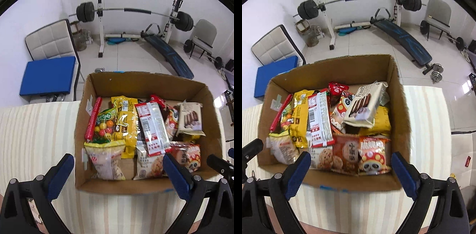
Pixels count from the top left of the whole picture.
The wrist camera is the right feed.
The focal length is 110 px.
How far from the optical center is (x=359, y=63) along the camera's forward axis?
21.6 cm

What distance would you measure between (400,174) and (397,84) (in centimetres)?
15.8

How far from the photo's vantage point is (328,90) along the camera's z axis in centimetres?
29.6

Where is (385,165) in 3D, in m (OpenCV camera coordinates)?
(0.055, 0.097, 0.206)

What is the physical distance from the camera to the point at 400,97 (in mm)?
185

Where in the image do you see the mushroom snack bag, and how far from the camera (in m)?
(372, 154), 0.205 m

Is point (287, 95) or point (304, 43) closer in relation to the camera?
point (287, 95)

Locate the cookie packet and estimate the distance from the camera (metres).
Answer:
(324, 158), 0.222 metres

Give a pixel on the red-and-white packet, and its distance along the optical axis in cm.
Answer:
(319, 119), 22.9 cm

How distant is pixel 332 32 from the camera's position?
45.41 inches

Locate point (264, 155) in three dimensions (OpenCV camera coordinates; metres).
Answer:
(-0.239, 0.097, 0.194)

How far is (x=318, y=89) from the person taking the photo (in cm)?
30.2

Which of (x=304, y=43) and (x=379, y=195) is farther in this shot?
(x=304, y=43)

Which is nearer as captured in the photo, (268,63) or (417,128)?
(417,128)

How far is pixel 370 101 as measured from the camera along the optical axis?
0.657 feet

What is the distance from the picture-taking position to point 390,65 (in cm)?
20.8

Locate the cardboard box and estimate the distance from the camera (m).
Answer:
(398, 86), 0.189 m

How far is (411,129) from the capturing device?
0.269m

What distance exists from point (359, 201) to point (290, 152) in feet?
0.753

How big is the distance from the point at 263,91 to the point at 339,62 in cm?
74.8

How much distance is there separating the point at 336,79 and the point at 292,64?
586mm
